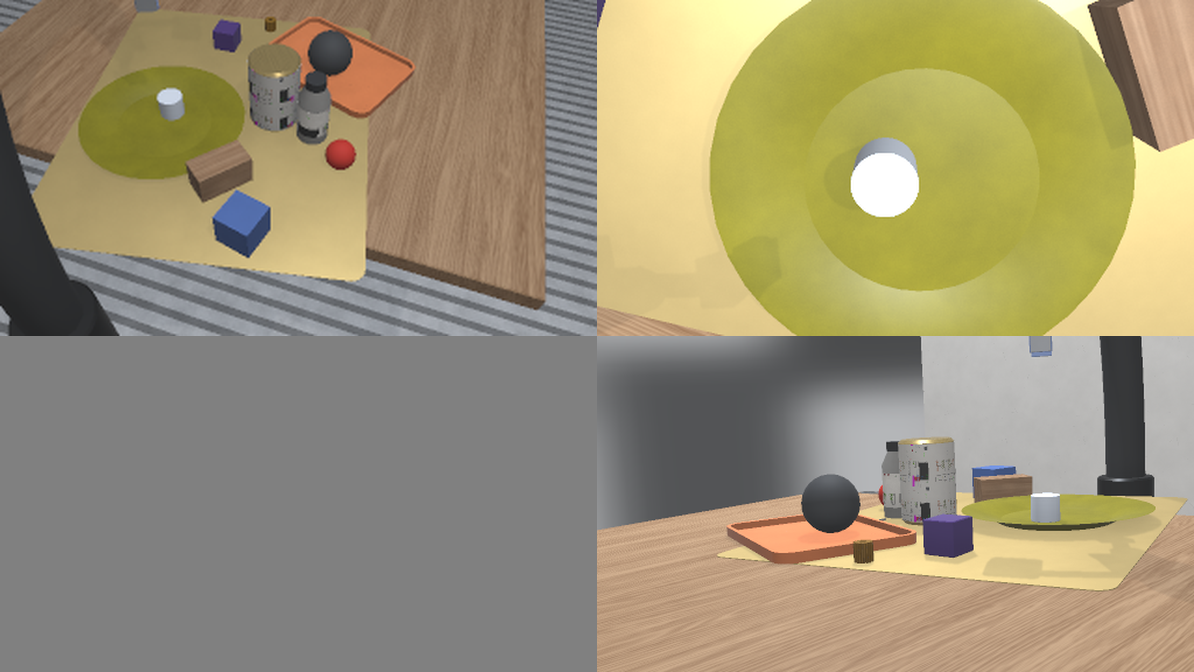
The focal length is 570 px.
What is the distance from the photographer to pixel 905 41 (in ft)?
0.993

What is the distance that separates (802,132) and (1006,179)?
0.120m

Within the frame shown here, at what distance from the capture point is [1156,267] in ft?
1.160

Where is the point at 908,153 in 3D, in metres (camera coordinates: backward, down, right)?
(-0.310, -0.008, 0.007)

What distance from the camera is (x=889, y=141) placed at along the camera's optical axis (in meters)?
0.317

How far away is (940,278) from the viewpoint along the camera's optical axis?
35.1cm

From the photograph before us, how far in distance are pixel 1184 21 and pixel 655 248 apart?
0.317 m

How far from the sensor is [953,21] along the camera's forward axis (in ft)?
0.975

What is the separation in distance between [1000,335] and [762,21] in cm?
23.2

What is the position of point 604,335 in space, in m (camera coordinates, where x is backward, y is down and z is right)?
(-0.368, 0.108, -0.187)

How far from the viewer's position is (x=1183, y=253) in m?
0.351

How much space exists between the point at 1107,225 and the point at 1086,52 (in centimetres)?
10.2

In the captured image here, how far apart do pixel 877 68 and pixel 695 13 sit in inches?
3.99

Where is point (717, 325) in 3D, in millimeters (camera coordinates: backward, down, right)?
(-365, 101, -114)

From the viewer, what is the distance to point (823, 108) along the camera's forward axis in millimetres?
317

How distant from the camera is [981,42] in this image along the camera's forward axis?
11.89 inches

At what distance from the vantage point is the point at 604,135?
12.87 inches
